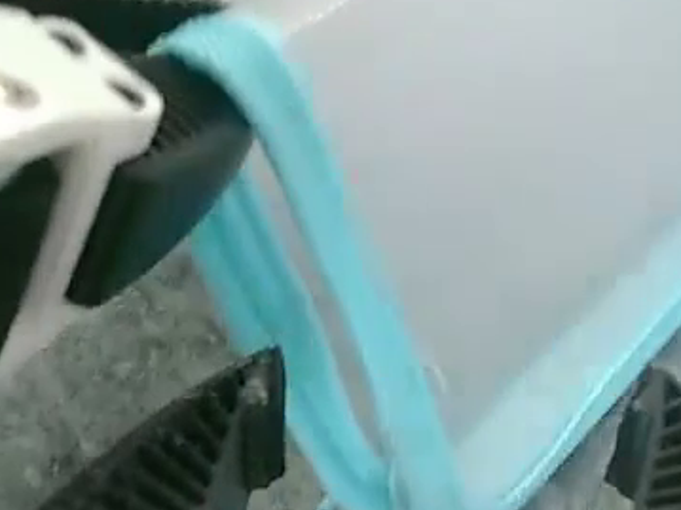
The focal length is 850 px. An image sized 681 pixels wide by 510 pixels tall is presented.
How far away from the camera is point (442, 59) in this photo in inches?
7.57

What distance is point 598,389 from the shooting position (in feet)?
0.734

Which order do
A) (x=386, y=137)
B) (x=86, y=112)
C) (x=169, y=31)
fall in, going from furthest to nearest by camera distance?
(x=386, y=137), (x=169, y=31), (x=86, y=112)

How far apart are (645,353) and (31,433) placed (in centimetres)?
16.0

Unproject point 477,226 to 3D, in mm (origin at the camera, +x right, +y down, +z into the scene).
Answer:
(33, -7, 206)

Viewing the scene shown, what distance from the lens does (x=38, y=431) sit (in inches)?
8.17

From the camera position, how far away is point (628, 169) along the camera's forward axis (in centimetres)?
23.2

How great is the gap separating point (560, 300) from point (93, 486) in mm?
153

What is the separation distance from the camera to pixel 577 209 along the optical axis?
0.735 feet

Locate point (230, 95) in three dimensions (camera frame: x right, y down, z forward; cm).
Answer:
(-1.7, -2.5, 13.5)

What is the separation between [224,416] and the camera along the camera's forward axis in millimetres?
117

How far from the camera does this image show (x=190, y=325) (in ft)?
0.726

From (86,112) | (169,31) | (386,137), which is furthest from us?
(386,137)

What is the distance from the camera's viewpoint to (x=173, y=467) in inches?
4.12

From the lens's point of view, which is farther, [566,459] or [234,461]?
[566,459]

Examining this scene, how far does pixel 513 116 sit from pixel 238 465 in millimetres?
123

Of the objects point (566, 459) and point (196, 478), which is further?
point (566, 459)

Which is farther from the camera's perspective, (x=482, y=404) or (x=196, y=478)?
(x=482, y=404)

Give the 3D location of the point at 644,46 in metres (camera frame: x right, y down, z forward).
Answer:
(0.081, -0.056, 0.227)

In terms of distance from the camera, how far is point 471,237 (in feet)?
0.674

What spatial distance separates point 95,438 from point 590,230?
0.137 metres

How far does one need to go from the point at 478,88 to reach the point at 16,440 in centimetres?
13.8

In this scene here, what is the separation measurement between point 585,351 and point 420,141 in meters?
0.078
